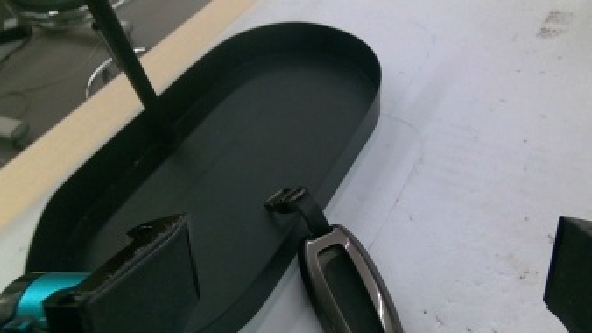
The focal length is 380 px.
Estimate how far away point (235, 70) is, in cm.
34.2
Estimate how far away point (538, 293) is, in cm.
21.8
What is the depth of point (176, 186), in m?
0.279
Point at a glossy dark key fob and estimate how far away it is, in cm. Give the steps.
Pixel: (344, 284)
Endpoints: (310, 296), (374, 264)
Apparent size = sqrt((374 - 310)^2 + (296 - 264)^2) = 72 px
Real size ≈ 4.0 cm
Distance = focal length * real size / apparent size = 380 * 4.0 / 72 = 21.1 cm
